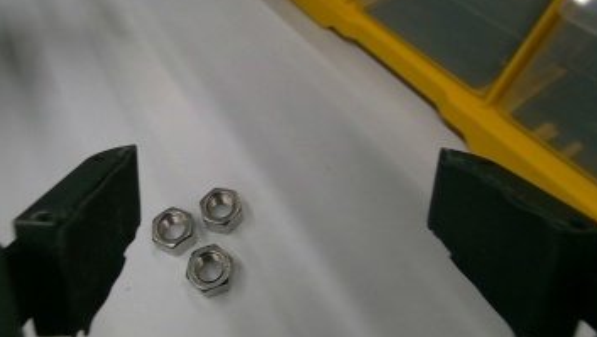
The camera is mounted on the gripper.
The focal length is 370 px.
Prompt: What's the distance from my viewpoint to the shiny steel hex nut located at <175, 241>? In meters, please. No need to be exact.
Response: around 0.19 meters

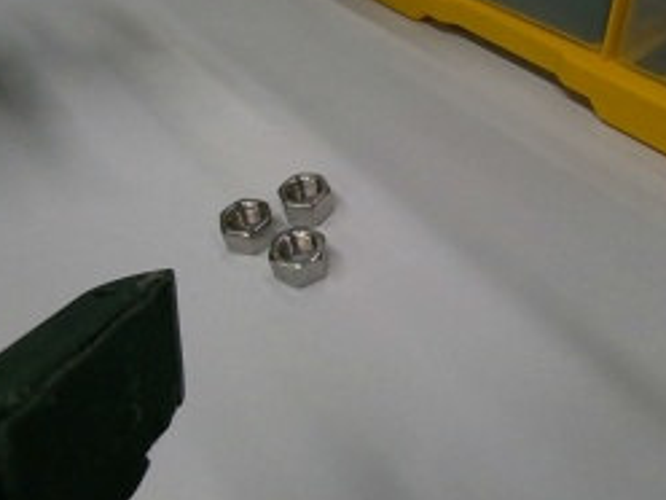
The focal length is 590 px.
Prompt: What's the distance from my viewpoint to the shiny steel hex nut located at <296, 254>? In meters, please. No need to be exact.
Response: around 0.24 meters

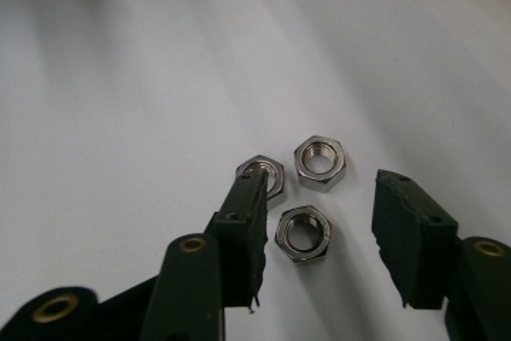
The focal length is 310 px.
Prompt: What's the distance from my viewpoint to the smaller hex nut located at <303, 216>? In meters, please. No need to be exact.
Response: around 0.13 meters

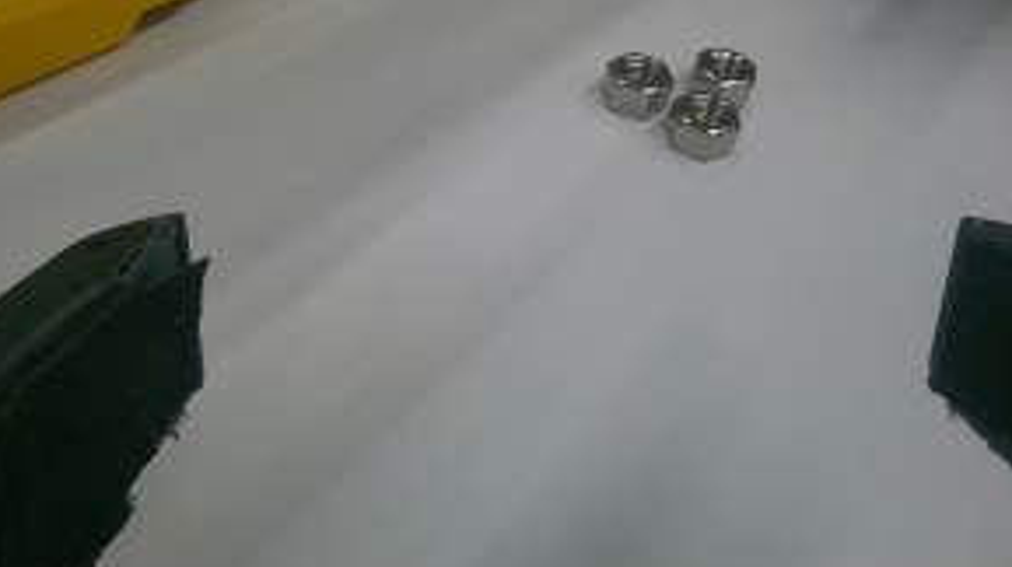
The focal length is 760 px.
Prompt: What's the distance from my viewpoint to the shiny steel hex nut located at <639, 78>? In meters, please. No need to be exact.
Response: around 0.27 meters

